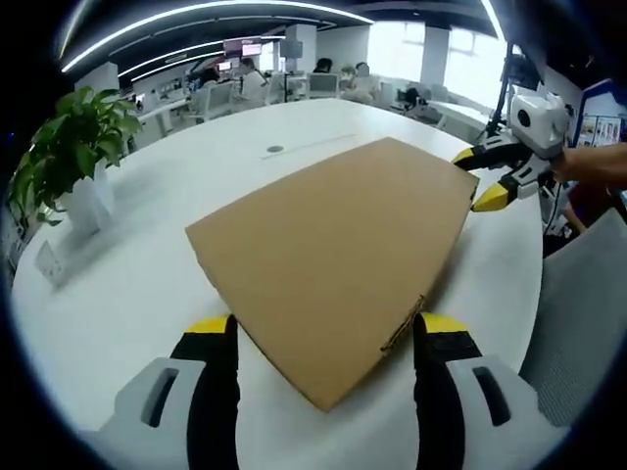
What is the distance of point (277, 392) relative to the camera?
130mm

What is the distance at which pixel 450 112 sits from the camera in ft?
5.30

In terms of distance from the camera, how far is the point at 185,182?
1.181 feet

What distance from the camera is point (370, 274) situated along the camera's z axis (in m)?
0.11

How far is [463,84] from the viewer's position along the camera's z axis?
9.284ft

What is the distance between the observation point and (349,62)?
4361mm

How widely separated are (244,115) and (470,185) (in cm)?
88.9

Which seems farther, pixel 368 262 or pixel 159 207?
pixel 159 207

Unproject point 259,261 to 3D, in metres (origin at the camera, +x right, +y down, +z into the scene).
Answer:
(-0.036, 0.020, 0.113)

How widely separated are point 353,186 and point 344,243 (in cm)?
6.4

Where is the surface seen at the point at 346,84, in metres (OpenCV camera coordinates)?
(0.406, -2.421, 2.924)

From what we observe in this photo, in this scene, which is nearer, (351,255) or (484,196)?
(351,255)

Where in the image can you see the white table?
(127, 264)

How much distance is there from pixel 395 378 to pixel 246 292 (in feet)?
0.49

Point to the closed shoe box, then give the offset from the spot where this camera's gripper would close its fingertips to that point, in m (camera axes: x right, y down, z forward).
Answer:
(333, 259), offset (0.009, -0.032, -0.008)

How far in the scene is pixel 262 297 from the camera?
98 millimetres

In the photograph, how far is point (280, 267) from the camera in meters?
0.11

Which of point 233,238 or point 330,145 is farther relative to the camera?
point 330,145

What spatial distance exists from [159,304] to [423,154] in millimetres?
375
